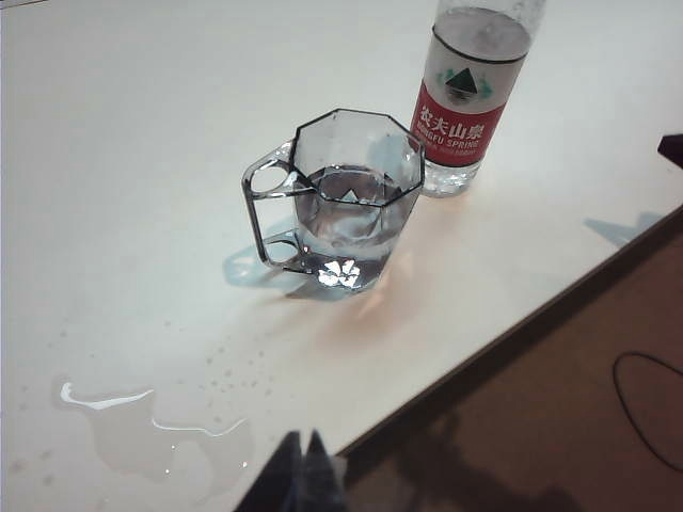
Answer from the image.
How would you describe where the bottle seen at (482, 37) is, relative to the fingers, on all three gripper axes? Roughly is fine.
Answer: 91 millimetres right; 51 millimetres up; 275 millimetres forward.
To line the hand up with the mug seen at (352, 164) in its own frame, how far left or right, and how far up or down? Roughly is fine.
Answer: 8 millimetres right; 26 millimetres down.
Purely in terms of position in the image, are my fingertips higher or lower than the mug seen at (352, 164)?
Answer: Lower.
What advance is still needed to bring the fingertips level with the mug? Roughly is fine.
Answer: 256 millimetres.
